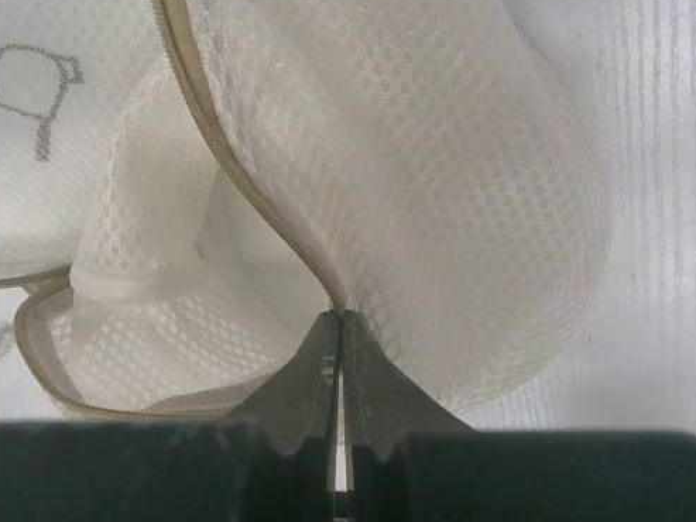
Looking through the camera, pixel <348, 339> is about 5 inches away.
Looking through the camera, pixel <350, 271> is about 6 inches away.
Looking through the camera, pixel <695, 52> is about 6 inches away.
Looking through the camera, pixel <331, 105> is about 7 inches away.
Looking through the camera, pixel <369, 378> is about 4 inches away.
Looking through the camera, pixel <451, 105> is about 7 inches away.
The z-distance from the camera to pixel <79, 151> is 10 inches.
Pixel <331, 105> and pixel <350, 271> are 2 inches apart.
